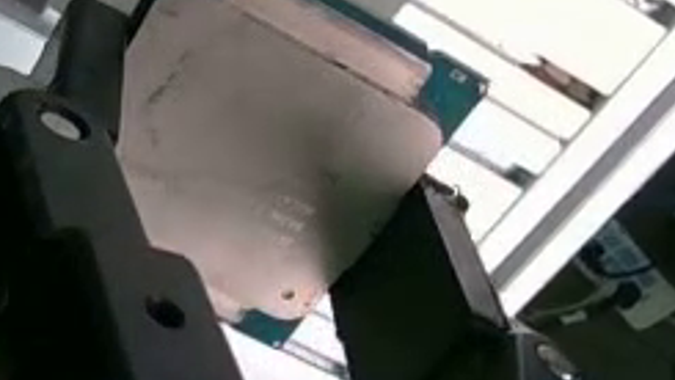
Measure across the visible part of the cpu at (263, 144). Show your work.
Real size ≈ 4.2 cm
Opposite edges: (126, 63), (387, 217)
Size in the image = sqrt((387 - 126)^2 + (217 - 63)^2) = 303 px
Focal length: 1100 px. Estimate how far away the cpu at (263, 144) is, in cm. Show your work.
Depth = focal length * real size / size in the image = 1100 * 4.2 / 303 = 15.2 cm
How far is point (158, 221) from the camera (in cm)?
15.4
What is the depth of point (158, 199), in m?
0.15
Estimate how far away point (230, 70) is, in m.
0.14
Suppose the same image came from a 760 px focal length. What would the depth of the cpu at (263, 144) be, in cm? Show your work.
Depth = focal length * real size / size in the image = 760 * 4.2 / 303 = 10.5 cm
